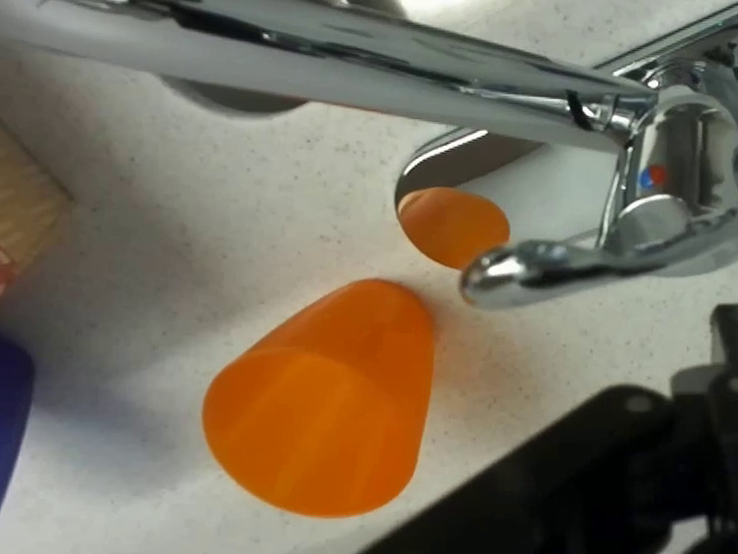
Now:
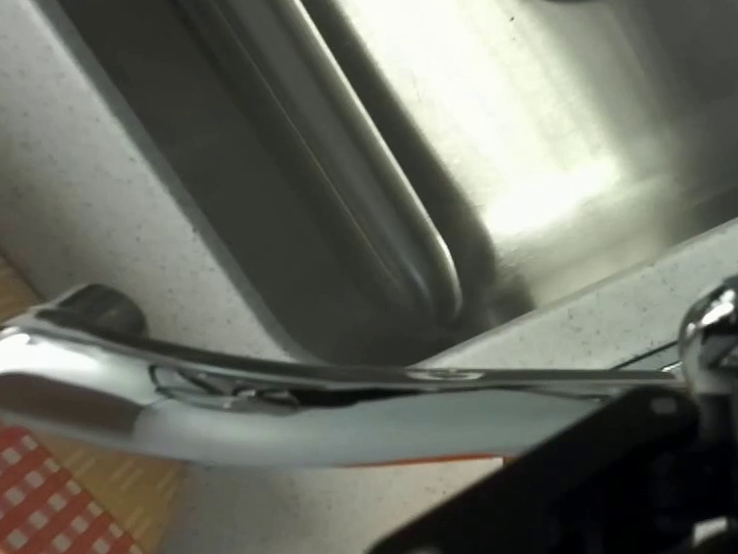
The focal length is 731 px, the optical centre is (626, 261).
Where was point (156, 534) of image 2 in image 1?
[27, 249]
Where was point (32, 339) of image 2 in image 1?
out of view
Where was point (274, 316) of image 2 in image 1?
hidden
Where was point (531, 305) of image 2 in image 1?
hidden
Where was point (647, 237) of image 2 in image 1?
hidden
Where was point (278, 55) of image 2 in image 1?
out of view
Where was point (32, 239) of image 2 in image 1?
out of view
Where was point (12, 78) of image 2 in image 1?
out of view
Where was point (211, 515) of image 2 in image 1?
[103, 261]
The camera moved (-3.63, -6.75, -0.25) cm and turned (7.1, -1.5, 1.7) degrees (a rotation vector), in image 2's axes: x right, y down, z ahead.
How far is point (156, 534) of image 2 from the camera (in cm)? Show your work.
In image 1: (27, 249)
Lens distortion: small
Corrected for the turn = (27, 249) rotated by (-7.1, 1.5, -1.7) degrees = (55, 357)
Shift in y = 357 - 534 = -177 px
Pixels from centre = 357 - 261 = 96 px
Depth = (focal length × move down - pixels from centre × move ahead) / shift = (731 × (-6.75) - 96 × (-0.25)) / (-177) = (-4934.25 - (-24)) / (-177) = -4910.25 / (-177) = 27.7 cm
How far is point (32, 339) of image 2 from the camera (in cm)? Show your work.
In image 1: out of view, so can't triangulate
Depth by eye ≈ 15.0 cm
